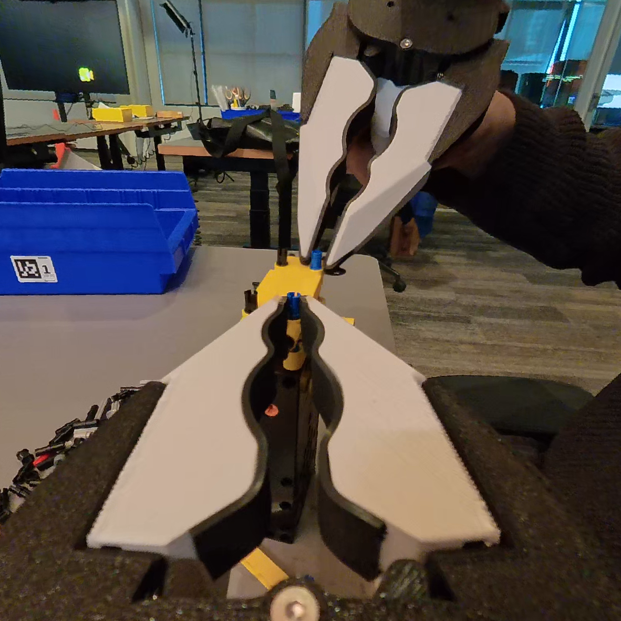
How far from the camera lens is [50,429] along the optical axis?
0.896 feet

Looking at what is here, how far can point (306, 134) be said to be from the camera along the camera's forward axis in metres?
0.208

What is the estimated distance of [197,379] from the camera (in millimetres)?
94

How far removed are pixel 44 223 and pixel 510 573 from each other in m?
0.480

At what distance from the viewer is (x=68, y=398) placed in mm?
303

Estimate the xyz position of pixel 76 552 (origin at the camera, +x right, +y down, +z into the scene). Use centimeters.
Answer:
(-3.4, 3.6, 5.8)

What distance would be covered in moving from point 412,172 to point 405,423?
0.143m

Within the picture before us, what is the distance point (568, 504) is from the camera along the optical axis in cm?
26.7

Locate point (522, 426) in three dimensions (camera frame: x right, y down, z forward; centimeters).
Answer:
(21.7, 12.0, 43.3)

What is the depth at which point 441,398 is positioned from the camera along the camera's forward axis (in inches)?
3.57

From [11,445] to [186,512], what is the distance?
264mm

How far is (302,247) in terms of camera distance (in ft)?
0.642

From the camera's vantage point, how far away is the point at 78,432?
0.876 ft

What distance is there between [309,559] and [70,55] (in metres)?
6.122

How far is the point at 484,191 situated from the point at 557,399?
282 millimetres

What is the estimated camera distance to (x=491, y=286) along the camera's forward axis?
2.544 meters

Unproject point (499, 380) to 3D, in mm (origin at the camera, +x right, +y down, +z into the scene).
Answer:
(220, 84, 498)
